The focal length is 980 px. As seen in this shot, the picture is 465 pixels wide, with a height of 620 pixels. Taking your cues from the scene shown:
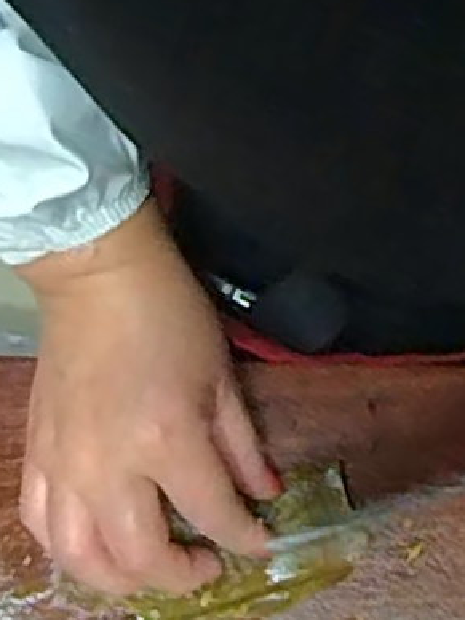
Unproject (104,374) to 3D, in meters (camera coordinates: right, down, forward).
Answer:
(-0.046, 0.024, 0.356)

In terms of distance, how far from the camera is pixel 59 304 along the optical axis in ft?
1.236

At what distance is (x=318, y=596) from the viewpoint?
15.57 inches

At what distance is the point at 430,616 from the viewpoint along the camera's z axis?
39.7cm

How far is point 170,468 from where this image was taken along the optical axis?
1.164ft

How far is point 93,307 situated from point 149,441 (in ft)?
0.184

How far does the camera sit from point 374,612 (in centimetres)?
39.7

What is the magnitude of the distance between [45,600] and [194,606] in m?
0.061

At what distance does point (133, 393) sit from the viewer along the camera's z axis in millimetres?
350

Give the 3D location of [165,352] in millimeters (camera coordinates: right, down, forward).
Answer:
(-24, 16, 356)

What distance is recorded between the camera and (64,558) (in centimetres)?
36.7

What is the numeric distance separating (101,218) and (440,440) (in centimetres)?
17.3

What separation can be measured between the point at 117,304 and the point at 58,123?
0.077 metres

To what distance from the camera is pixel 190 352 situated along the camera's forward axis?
361 mm

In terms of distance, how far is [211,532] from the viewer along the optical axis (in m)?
0.367

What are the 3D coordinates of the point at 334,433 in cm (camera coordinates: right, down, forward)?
(4.4, 5.3, 41.5)
